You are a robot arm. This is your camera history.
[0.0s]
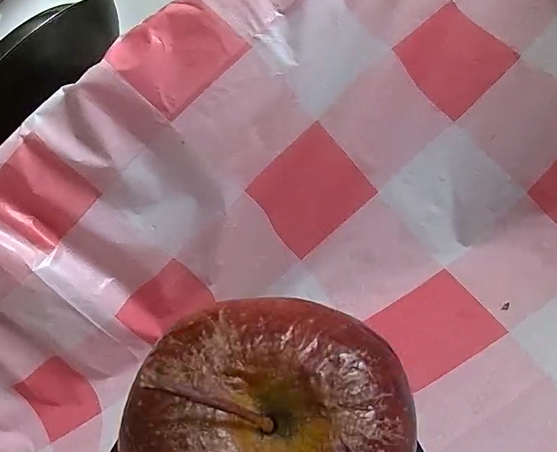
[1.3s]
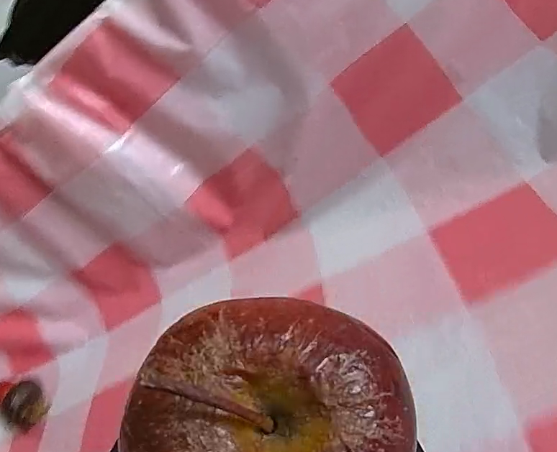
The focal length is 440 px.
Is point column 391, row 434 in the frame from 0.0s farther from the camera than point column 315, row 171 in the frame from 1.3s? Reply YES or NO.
NO

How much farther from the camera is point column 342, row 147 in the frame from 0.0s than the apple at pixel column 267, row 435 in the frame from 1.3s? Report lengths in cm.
15.5 cm

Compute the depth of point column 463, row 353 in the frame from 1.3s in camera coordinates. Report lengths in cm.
About 14.3 cm

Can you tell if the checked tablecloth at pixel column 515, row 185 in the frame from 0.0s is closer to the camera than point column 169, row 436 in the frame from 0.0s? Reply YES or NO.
NO

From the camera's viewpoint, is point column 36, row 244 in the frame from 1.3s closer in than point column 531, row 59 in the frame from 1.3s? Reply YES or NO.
NO

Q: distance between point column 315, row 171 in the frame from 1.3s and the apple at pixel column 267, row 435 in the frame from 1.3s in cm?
About 19.0 cm

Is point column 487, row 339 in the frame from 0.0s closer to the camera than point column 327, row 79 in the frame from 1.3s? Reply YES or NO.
YES

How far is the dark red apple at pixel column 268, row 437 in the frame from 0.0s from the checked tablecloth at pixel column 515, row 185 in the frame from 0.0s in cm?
About 17.8 cm

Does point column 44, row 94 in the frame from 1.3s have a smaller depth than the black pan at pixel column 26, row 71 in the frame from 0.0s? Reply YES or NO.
YES

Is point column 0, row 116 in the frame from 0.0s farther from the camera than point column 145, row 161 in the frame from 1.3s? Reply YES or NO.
YES

